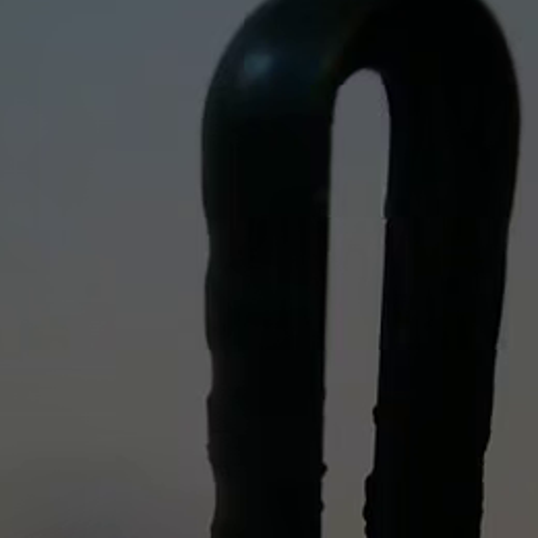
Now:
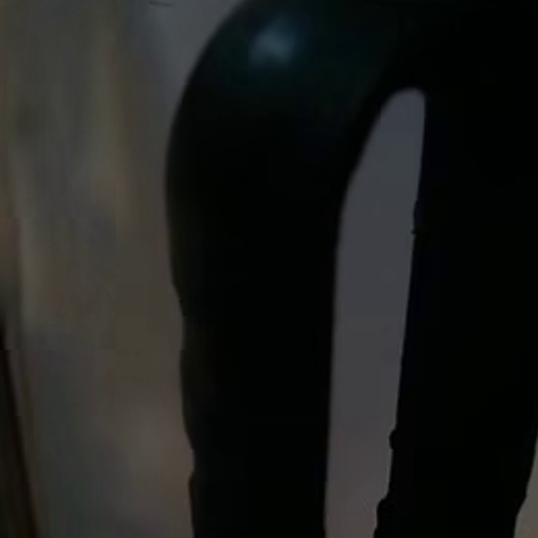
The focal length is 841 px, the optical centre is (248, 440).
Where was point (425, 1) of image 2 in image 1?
on the gripper
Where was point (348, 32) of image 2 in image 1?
on the gripper
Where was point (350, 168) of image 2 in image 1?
on the gripper
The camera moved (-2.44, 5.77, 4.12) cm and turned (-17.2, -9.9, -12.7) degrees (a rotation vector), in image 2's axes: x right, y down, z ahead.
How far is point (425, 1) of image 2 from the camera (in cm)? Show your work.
Match in image 1: it moves with the camera, so can't triangulate
Estimated depth: about 5.9 cm
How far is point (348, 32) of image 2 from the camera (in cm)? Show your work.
Match in image 1: it moves with the camera, so can't triangulate
Estimated depth: about 5.8 cm
